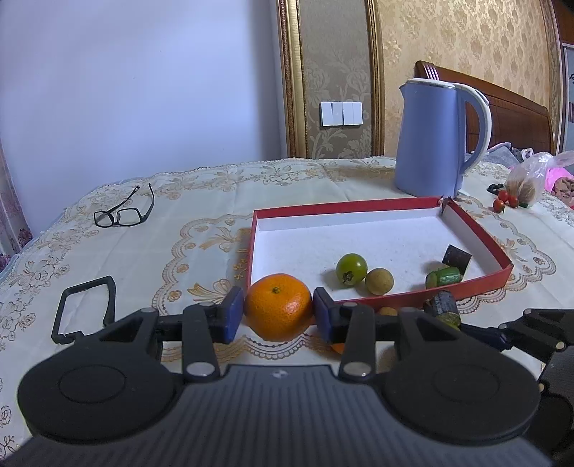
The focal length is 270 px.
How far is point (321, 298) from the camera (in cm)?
12.8
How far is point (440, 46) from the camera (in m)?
0.891
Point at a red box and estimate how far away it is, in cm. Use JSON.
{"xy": [477, 287], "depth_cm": 22.7}
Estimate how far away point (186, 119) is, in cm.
86.9
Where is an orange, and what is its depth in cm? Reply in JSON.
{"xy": [278, 305], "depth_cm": 13.3}
